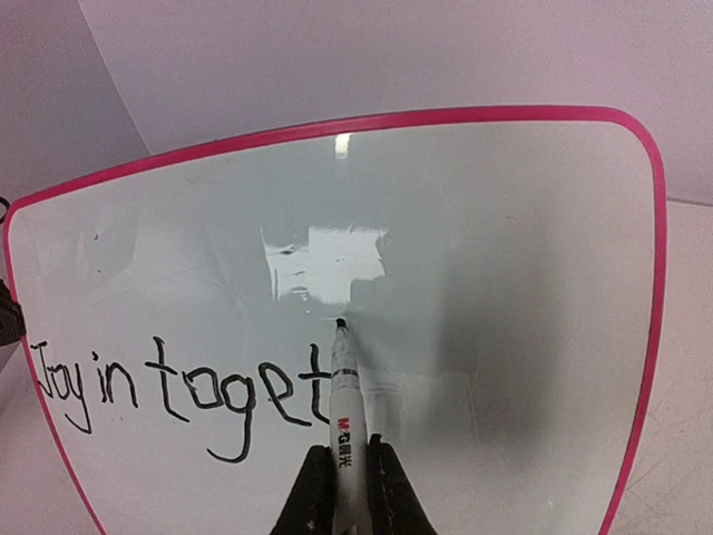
The estimated depth of the spot at (399, 387) from the camera is 0.152 m.
Looking through the camera, the spot at (575, 112) is about 0.119 m away.
Relative to the camera, the spot at (269, 153) sits at a depth of 0.140 m.
The spot at (432, 347) has a depth from the camera of 0.147 m.
